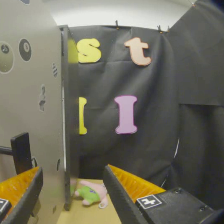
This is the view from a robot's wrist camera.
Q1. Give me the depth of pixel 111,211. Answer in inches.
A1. approximately 21.8 inches

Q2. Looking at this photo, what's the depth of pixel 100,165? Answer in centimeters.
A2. approximately 100.7 centimeters

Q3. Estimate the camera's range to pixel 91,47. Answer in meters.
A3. approximately 0.973 meters

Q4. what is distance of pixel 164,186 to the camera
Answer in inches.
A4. approximately 40.0 inches

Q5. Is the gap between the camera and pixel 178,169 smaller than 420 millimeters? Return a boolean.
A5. false

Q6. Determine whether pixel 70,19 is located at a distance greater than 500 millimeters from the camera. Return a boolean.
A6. true

